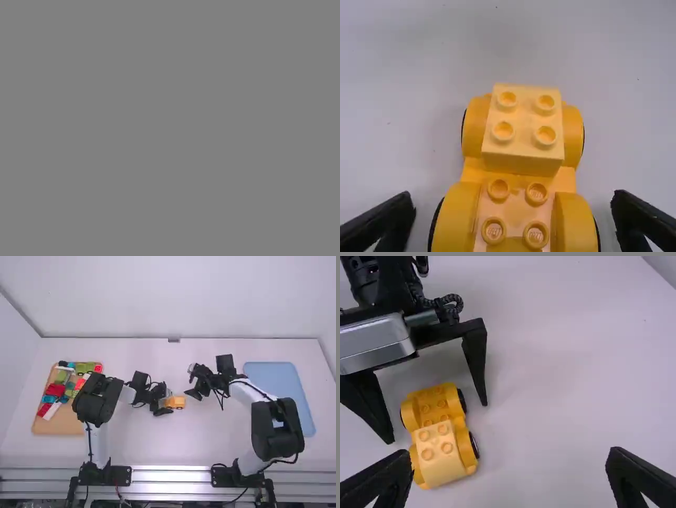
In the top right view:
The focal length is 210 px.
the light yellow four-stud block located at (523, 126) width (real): 3 cm
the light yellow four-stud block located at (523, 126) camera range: 9 cm
